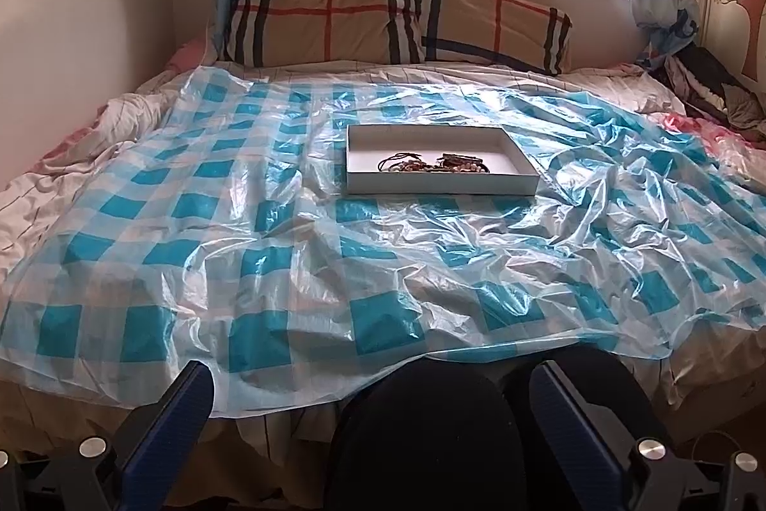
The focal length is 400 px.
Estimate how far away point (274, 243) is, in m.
0.46
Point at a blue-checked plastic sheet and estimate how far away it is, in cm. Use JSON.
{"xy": [217, 243], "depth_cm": 43.3}
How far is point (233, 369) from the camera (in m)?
0.32
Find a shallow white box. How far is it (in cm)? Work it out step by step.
Pixel: (444, 139)
Endpoints: (346, 158), (529, 159)
Apparent span = sqrt((529 - 346)**2 + (159 - 158)**2) = 183 px
True span ~ 30.5 cm
Distance = focal length * true span / apparent span = 400 * 30.5 / 183 = 66.7 cm
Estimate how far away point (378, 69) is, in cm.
109.2
